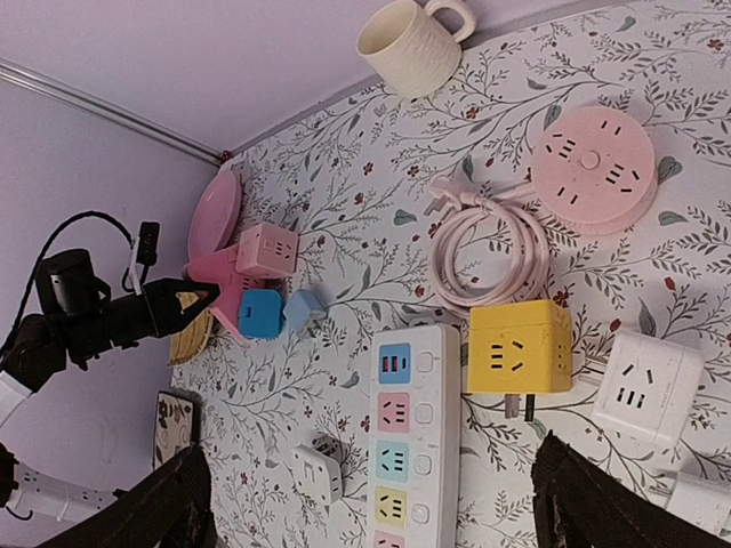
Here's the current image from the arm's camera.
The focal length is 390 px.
**Question:** How much is the distance from the surface at <130, 316> to the surface at <225, 135>? Write numbers in words.
**Answer:** Fifty-one centimetres

**Question:** From this vantage point, how far off is the surface at <337, 335>? Write numbers in words.
**Answer:** Forty-three centimetres

**Question:** what depth is the surface at <130, 316> at
Write numbers in words.
**Answer:** Forty centimetres

**Question:** Determine the additional camera distance of the surface at <214, 412> over the surface at <361, 484>. Write numbers in words.
**Answer:** Twenty-three centimetres

**Question:** Give me the depth of the surface at <166, 102>. Write numbers in words.
**Answer:** Sixty-six centimetres

**Question:** Which has more distance from the camera: the surface at <88, 18> or the surface at <225, 135>?
**Answer:** The surface at <225, 135>

